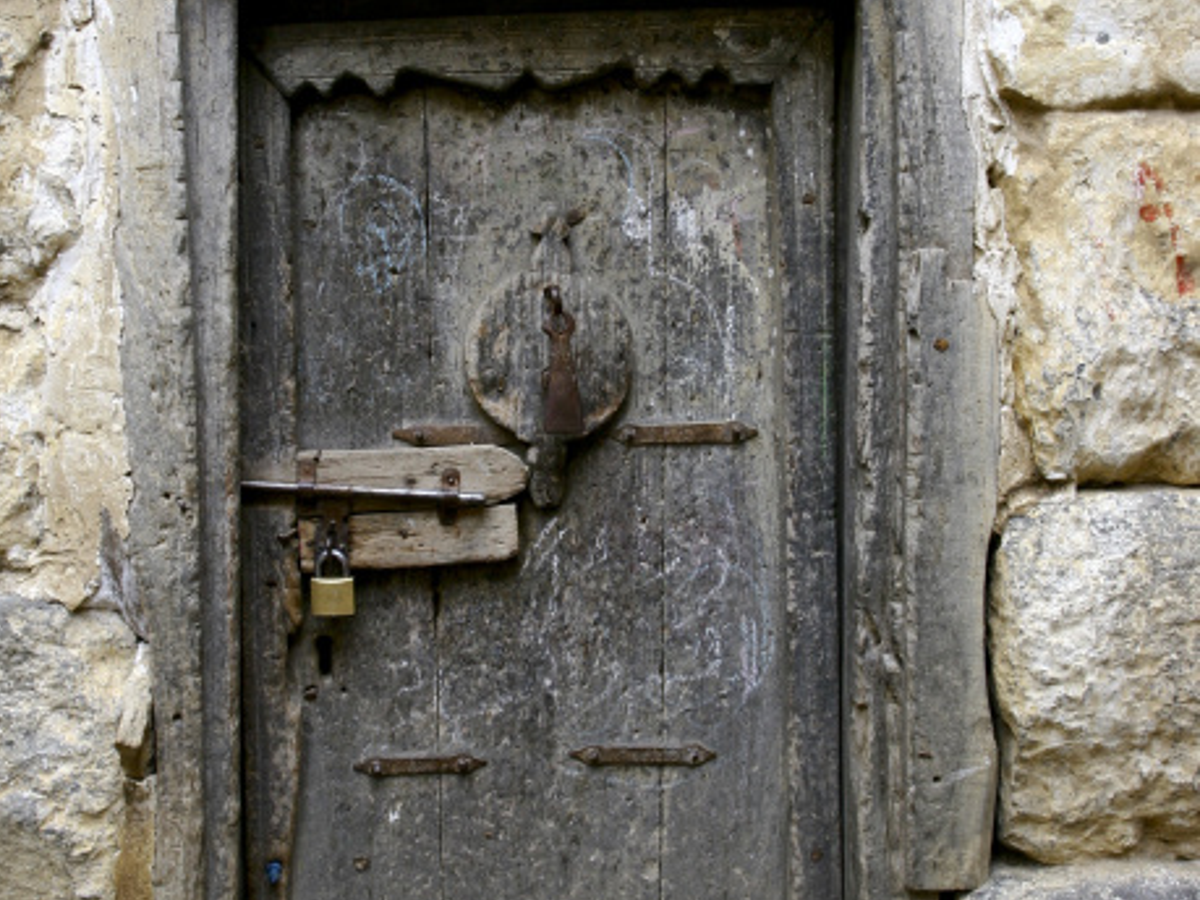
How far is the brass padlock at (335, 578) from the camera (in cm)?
187.0
